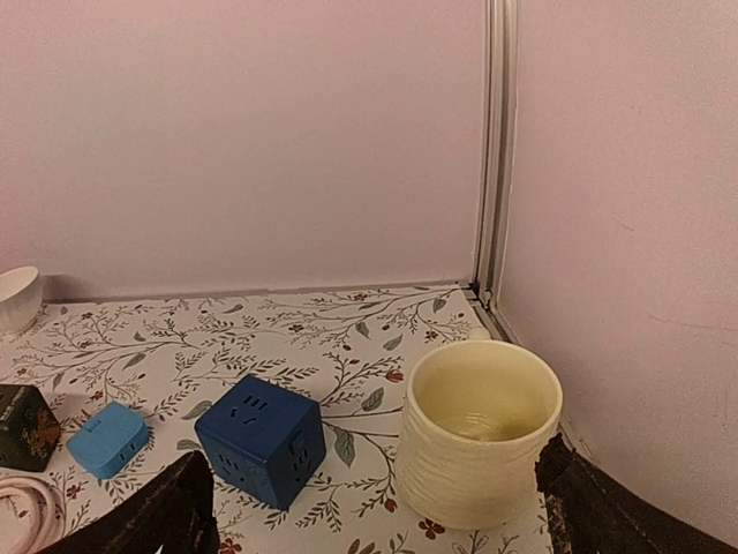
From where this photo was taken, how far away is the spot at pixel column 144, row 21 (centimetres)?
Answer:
Roughly 34.8 centimetres.
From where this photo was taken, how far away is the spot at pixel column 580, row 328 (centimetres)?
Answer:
Roughly 32.2 centimetres.
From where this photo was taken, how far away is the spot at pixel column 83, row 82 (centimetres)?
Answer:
Roughly 36.7 centimetres.
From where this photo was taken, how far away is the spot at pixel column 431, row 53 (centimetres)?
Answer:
Roughly 40.2 centimetres.
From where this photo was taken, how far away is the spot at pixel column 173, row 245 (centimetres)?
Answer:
Roughly 47.6 centimetres.
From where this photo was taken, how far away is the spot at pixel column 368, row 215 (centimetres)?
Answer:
Roughly 48.4 centimetres.
